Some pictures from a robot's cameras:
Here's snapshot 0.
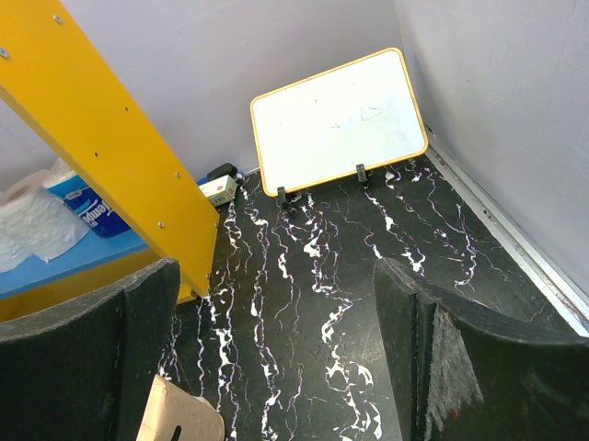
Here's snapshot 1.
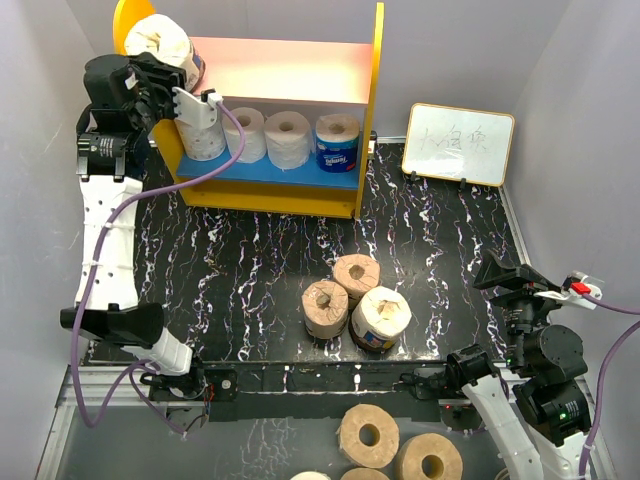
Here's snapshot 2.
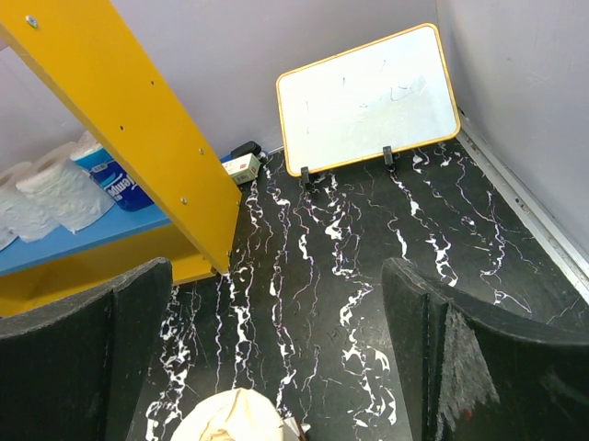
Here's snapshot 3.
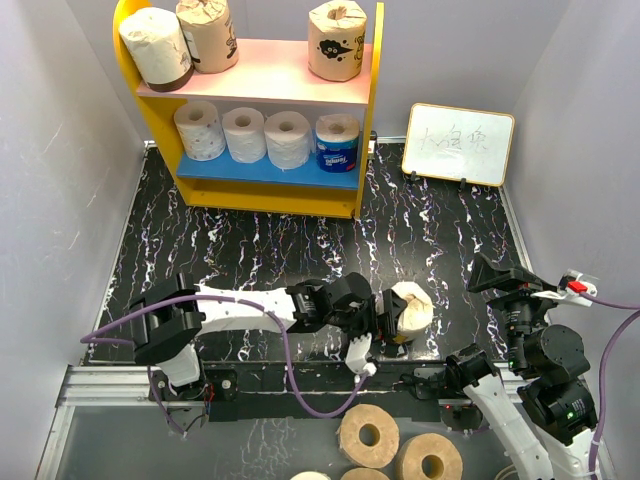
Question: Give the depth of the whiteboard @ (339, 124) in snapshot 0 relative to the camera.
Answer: Relative to the camera, the whiteboard @ (339, 124) in snapshot 0 sits at a depth of 25.6 inches.

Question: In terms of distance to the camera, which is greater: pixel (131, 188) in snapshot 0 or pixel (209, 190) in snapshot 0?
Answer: Out of pixel (131, 188) in snapshot 0 and pixel (209, 190) in snapshot 0, the one further from the camera is pixel (209, 190) in snapshot 0.

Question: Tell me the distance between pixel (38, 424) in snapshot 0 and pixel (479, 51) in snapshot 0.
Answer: The distance from pixel (38, 424) in snapshot 0 to pixel (479, 51) in snapshot 0 is 19.6 inches.

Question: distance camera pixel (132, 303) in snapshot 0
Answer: Seen from the camera, pixel (132, 303) in snapshot 0 lies at a depth of 4.0 inches.

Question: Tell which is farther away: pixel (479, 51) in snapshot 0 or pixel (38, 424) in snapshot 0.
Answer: Of pixel (479, 51) in snapshot 0 and pixel (38, 424) in snapshot 0, the one farther from the camera is pixel (479, 51) in snapshot 0.

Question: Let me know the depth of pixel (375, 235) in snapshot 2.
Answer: The depth of pixel (375, 235) in snapshot 2 is 20.8 inches.

